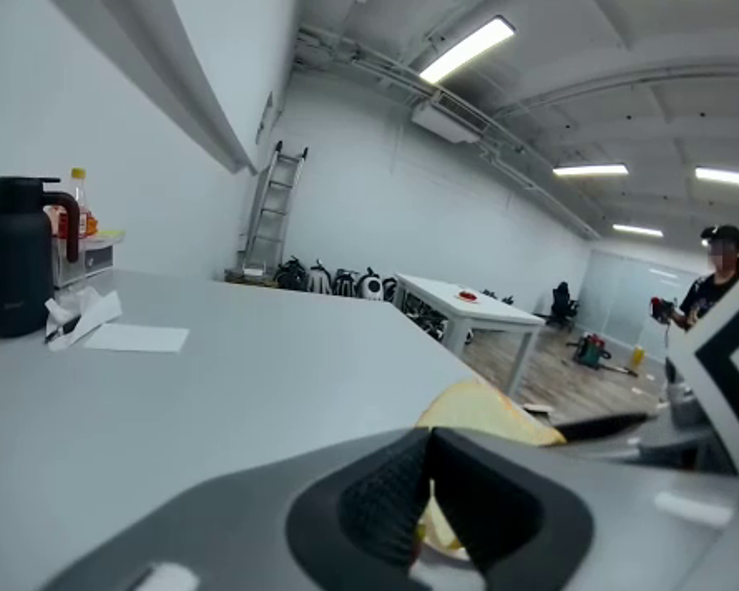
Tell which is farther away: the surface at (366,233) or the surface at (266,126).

the surface at (366,233)

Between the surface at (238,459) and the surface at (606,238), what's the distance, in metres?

7.49 m

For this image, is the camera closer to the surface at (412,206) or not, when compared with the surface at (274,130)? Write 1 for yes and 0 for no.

0

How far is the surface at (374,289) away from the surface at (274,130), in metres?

2.32 m

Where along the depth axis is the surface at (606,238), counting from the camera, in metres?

4.46 m

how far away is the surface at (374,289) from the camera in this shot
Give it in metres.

3.09 m

